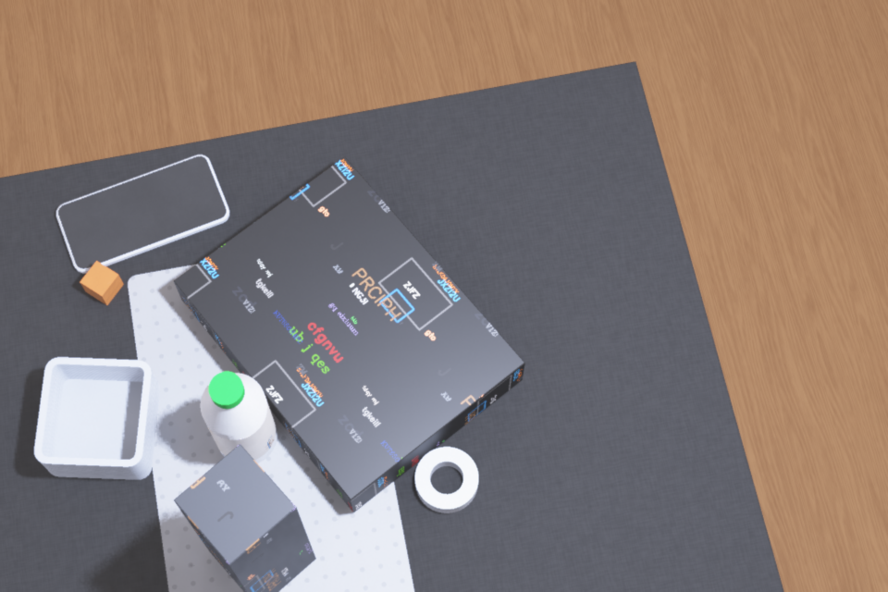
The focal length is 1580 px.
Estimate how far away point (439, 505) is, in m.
1.460
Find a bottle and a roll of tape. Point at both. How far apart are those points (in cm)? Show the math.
Bottle: pixel (239, 415), depth ≈ 137.4 cm
Roll of tape: pixel (458, 463), depth ≈ 147.4 cm
Offset in the image plane ≈ 19.9 cm
Depth offset = 147.4 - 137.4 = 10.0 cm
Total distance = √(offset in the image plane² + depth offset²) = √(19.9² + 10.0²) = 22.3 cm
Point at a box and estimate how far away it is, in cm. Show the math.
Pixel: (247, 524)
Edges: (214, 555), (285, 495)
Size in pixels = √((285 - 214)² + (555 - 495)²) = 93 px
Physical size ≈ 7.3 cm
Distance from the camera = focal length · physical size / size in pixels = 1580 · 7.3 / 93 = 124.0 cm
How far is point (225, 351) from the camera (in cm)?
151.5
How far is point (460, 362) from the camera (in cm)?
146.9
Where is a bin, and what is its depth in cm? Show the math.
Pixel: (97, 418)
Edges: (94, 478), (99, 358)
Size in pixels = √((99 - 94)² + (478 - 358)²) = 120 px
Physical size ≈ 11.1 cm
Distance from the camera = focal length · physical size / size in pixels = 1580 · 11.1 / 120 = 146.2 cm
